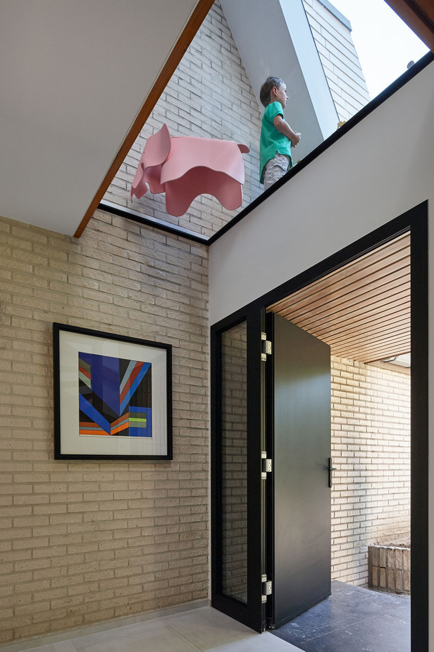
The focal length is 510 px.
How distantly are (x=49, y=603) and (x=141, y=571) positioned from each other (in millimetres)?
728

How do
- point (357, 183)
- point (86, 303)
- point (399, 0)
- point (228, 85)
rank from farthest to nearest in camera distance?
point (228, 85) > point (86, 303) > point (357, 183) > point (399, 0)

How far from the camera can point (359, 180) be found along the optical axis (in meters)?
2.95

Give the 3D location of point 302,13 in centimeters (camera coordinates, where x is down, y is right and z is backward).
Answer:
(-292, 81, -474)

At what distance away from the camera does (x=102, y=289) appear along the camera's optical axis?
3.95 meters

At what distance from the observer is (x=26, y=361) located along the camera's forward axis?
3.48 metres

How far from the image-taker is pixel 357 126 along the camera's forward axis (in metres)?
2.99

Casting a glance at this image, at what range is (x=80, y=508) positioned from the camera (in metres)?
3.56

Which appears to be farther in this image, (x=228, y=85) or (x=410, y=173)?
(x=228, y=85)

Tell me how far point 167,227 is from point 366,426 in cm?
349

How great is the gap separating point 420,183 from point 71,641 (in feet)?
11.6

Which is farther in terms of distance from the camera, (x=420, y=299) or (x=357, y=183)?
(x=357, y=183)

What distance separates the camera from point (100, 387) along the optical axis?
3781 mm

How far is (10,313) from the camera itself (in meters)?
3.46

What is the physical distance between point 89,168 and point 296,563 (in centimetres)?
326

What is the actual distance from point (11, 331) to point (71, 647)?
82.9 inches

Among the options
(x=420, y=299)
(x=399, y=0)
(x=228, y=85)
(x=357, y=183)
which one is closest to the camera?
(x=399, y=0)

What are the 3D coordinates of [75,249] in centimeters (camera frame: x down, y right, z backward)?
(-58, -108, -385)

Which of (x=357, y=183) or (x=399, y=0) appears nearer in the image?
(x=399, y=0)

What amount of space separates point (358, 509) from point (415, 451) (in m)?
3.89

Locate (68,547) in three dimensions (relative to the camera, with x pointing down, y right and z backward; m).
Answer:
(1.52, -1.02, -3.47)

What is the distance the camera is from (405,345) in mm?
5199

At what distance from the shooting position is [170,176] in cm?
389
